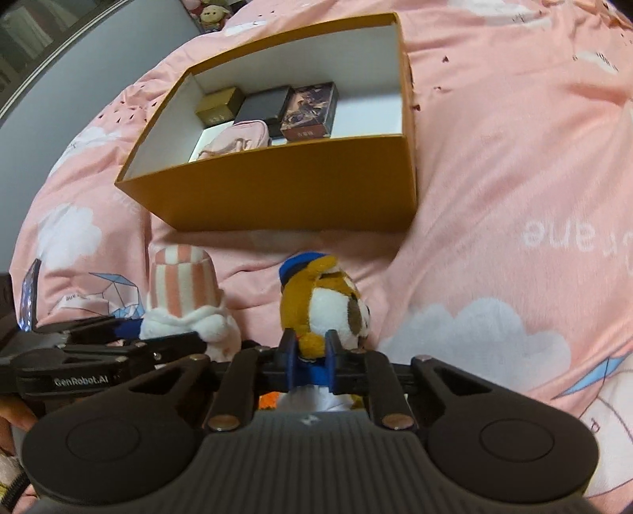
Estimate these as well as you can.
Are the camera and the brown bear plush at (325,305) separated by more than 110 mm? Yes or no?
Yes.

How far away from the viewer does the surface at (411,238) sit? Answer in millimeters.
227 mm.

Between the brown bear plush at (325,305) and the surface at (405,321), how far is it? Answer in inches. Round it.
3 in.

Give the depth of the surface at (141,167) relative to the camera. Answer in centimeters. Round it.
30 cm.

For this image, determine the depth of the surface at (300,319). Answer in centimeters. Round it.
14 cm.

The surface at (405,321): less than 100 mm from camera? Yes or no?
No.

